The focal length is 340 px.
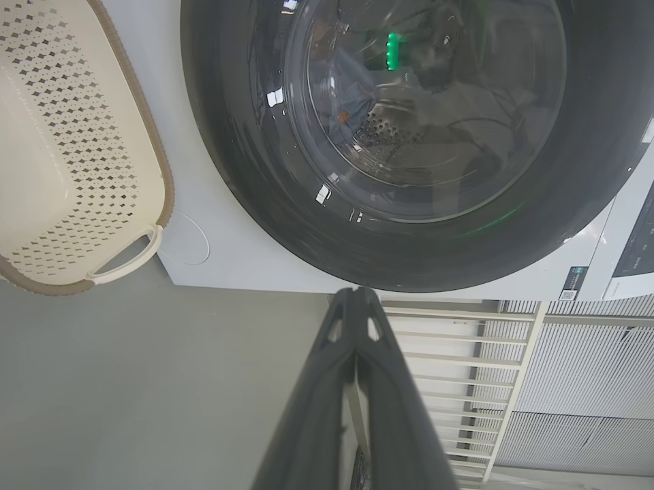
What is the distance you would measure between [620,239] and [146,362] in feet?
2.360

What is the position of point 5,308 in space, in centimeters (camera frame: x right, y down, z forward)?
(-34.7, 6.9, 38.1)

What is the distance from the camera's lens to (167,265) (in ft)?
1.874

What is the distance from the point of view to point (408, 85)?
14.31 inches

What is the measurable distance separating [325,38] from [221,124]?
145mm

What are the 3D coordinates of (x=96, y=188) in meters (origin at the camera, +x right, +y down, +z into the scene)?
(-0.294, -0.073, 0.451)

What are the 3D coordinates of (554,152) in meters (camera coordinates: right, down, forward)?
(0.239, -0.097, 0.321)

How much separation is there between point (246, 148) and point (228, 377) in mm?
623

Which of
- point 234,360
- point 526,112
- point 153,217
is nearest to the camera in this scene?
point 526,112

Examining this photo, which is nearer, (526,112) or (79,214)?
(526,112)

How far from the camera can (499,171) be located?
36.1 cm

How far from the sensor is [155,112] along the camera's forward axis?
416mm

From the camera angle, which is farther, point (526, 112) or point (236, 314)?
point (236, 314)

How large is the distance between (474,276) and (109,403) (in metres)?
0.540

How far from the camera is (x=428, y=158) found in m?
0.397

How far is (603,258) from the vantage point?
1.294 ft

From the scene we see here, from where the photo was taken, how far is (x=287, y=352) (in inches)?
44.92

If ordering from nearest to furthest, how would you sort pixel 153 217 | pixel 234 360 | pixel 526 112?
pixel 526 112, pixel 153 217, pixel 234 360

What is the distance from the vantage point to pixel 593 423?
4.956 ft

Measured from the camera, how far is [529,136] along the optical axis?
33.3 cm

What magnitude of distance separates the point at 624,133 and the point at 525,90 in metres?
0.101

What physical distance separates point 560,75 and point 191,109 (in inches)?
15.12
